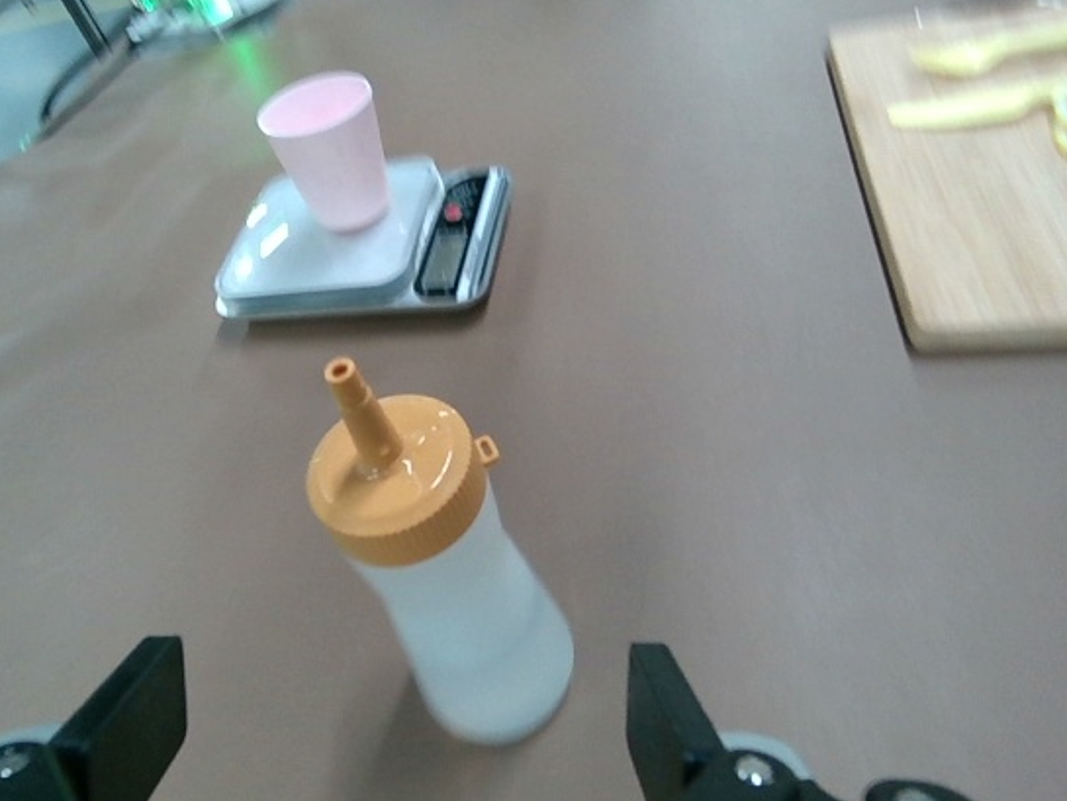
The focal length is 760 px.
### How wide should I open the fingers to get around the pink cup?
Somewhere near 6.6 centimeters.

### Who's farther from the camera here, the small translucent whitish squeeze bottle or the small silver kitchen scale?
It's the small silver kitchen scale.

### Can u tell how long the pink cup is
Around 10.3 centimeters, longest side.

